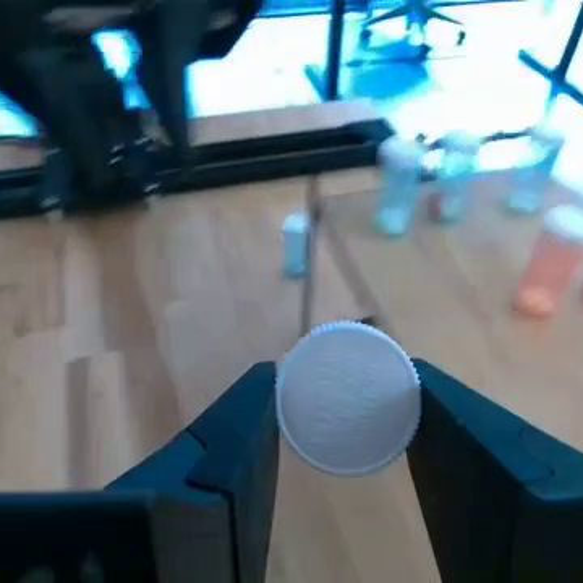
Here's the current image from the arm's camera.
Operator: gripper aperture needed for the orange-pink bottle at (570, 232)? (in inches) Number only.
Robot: 0.9
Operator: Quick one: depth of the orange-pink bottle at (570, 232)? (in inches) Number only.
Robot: 10.1
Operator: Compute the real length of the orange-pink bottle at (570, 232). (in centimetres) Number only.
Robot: 6.4
